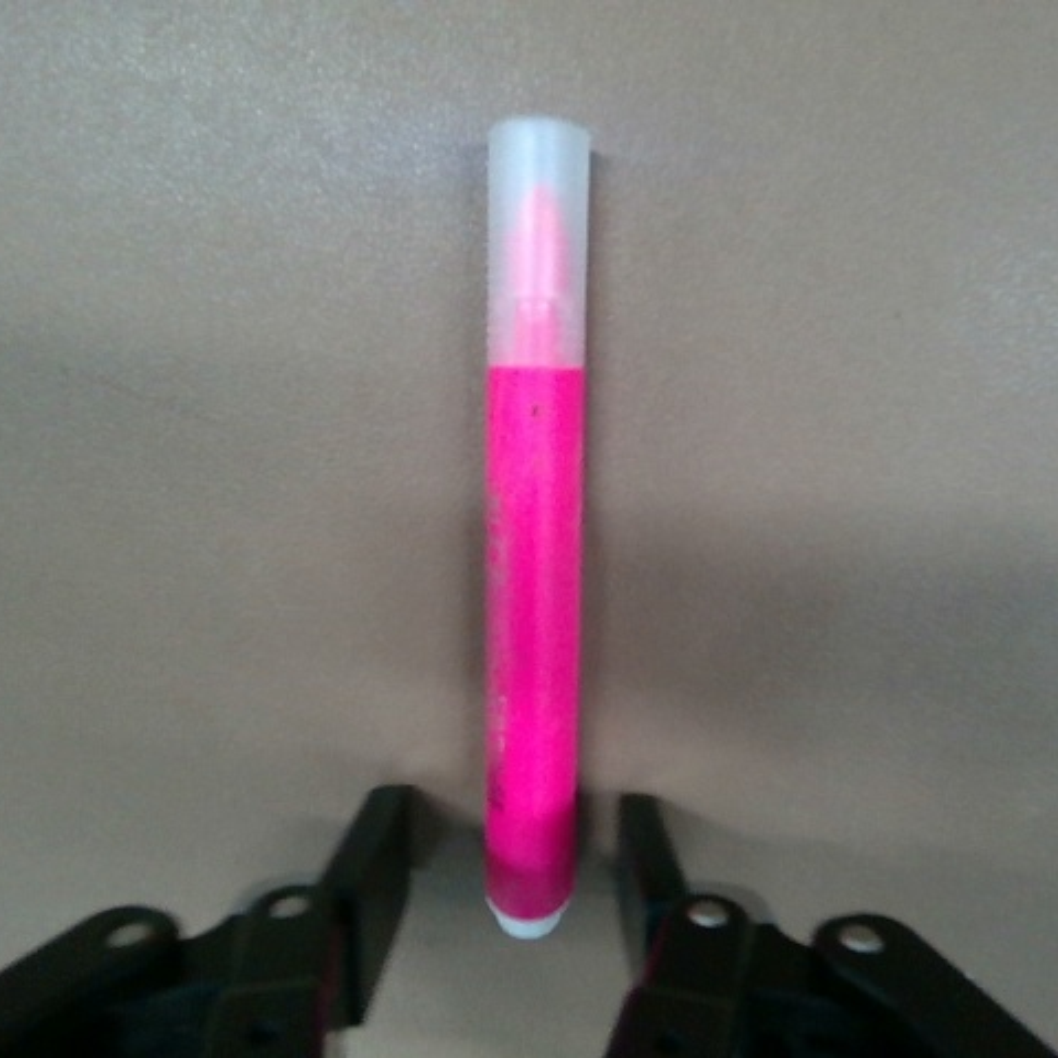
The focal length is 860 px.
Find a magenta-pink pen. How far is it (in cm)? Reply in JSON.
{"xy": [536, 153], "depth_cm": 11.8}
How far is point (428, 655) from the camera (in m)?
0.148
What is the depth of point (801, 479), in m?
0.139
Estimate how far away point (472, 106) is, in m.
0.130
